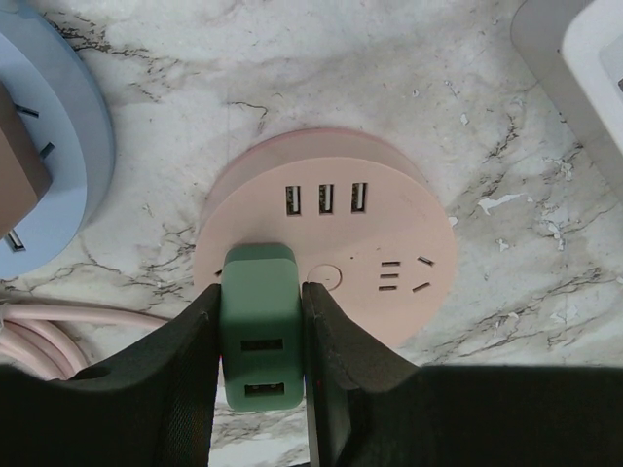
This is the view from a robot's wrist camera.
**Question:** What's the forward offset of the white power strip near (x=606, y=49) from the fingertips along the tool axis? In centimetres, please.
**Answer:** Still 4.3 cm.

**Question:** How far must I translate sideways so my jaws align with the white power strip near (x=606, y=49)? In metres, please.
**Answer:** Something like 0.105 m to the right.

